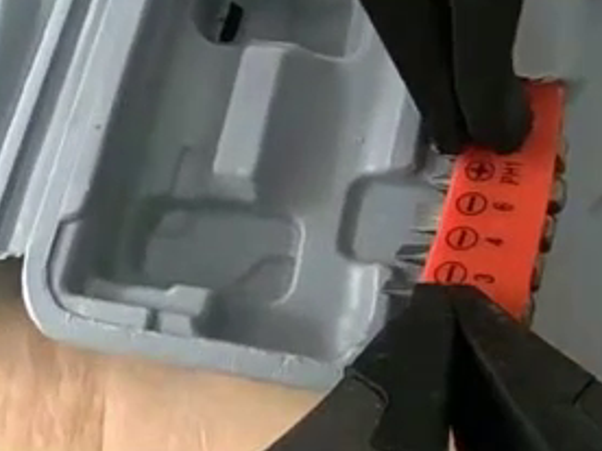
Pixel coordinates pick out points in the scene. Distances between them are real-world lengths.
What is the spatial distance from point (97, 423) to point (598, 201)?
10.0 centimetres

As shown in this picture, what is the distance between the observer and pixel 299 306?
131mm

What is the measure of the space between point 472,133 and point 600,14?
4.3cm

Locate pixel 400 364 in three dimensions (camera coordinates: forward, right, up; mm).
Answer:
(78, 11, -15)

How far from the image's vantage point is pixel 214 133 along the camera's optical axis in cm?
14.2

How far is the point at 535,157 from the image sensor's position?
0.11 metres

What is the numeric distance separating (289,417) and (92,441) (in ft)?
0.12

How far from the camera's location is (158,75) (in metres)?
0.14

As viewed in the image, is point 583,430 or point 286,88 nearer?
point 583,430

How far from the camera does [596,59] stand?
127mm

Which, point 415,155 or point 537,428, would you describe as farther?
point 415,155

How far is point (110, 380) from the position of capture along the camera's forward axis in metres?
0.14

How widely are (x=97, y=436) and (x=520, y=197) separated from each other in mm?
88

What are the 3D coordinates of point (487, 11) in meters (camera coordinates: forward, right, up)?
(0.109, 0.030, 0.034)

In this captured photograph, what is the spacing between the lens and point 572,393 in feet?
0.23

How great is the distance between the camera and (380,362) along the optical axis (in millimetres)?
79

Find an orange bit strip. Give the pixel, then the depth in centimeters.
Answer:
(500, 212), 11.1 centimeters
